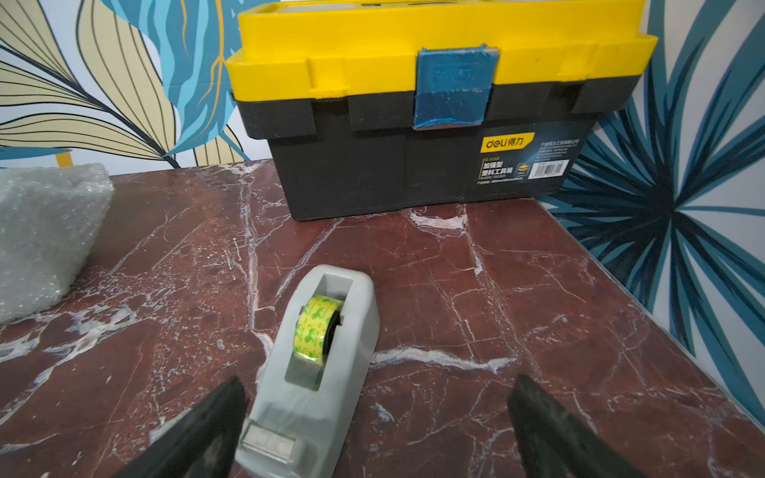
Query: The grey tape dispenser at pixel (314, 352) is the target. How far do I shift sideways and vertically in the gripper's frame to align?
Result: left by 3.6 centimeters and down by 3.6 centimeters
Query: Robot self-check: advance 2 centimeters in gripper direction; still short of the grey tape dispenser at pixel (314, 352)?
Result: yes
